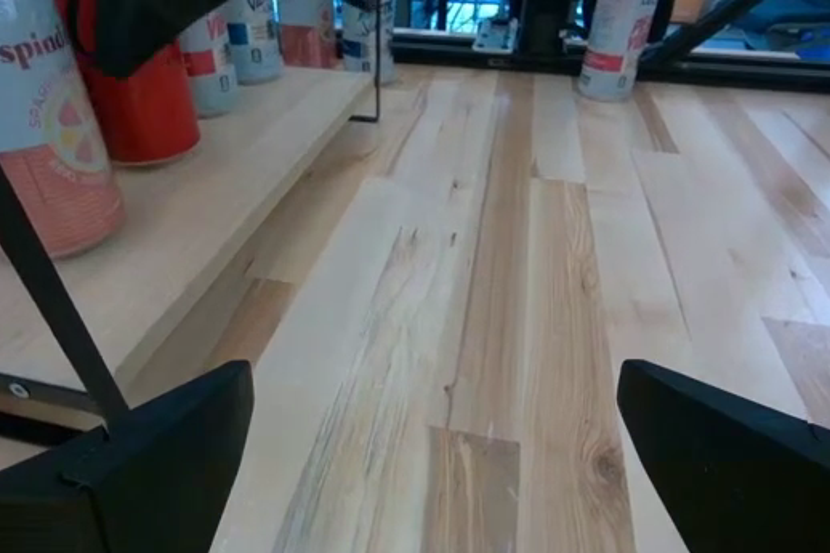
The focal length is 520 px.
**Question:** Say how the jaws should travel, in their own frame, to arrive at the red can at <145, 106>. In millimeters, please.
**Answer:** left 158 mm, then up 56 mm, then forward 234 mm

